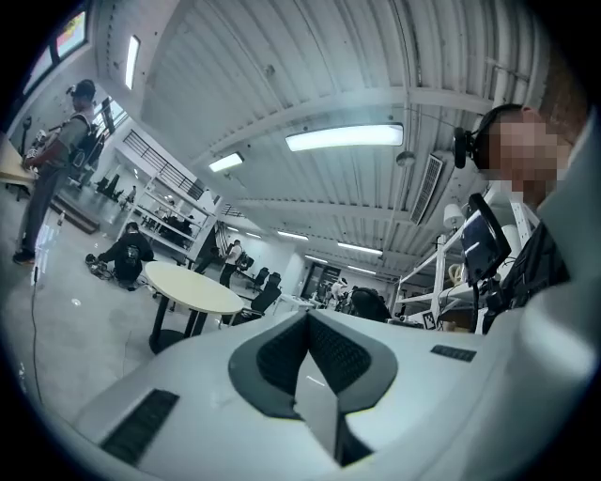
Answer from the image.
<question>camera distance: pixel (366, 119) less than pixel (326, 162)?</question>
<answer>Yes</answer>
<question>Which is the closer of the two, pixel (241, 149) or pixel (308, 280)? Tell me briefly.</question>
<answer>It's pixel (241, 149).</answer>
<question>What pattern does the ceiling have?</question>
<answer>The ceiling has long parallel ridges, like corrugated panels.</answer>
<question>What distance separates pixel (378, 147) from the camera? Tell me briefly.</question>
<answer>That's 1.41 metres.</answer>
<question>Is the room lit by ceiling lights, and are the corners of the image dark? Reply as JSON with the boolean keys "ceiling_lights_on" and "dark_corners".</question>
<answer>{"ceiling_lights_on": true, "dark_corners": true}</answer>
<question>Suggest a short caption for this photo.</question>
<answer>Fisheye view of a busy indoor workspace</answer>
<question>Estimate the distance between the camera and the round table located at (192, 287). Tell me briefly.</question>
<answer>Approximately 1.06 metres.</answer>
